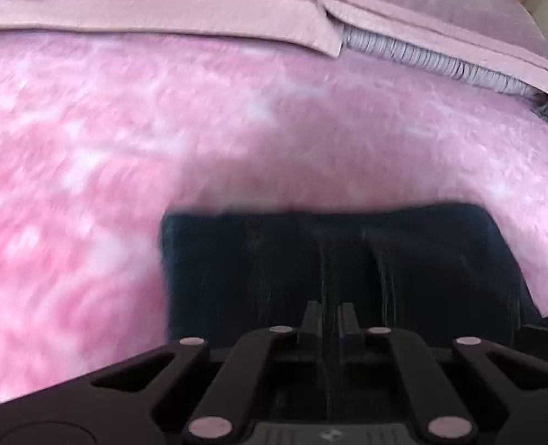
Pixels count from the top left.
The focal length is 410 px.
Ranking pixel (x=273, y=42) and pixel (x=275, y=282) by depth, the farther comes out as pixel (x=273, y=42).
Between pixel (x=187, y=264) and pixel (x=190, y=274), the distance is 0.7 cm.
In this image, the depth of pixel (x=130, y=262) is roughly 28.8 cm.
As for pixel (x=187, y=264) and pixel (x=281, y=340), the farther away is pixel (x=187, y=264).
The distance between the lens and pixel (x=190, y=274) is 22.5 cm.
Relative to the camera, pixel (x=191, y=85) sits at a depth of 53.4 cm.
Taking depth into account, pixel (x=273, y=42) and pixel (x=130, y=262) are 56.4 cm apart.
